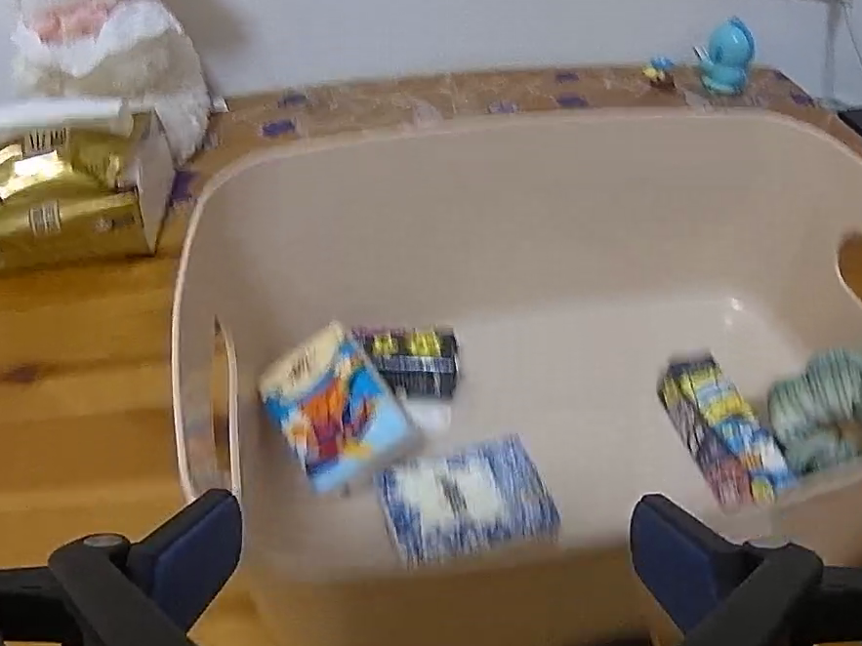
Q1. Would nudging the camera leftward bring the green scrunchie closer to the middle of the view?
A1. no

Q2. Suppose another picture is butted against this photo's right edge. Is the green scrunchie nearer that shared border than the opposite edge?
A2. yes

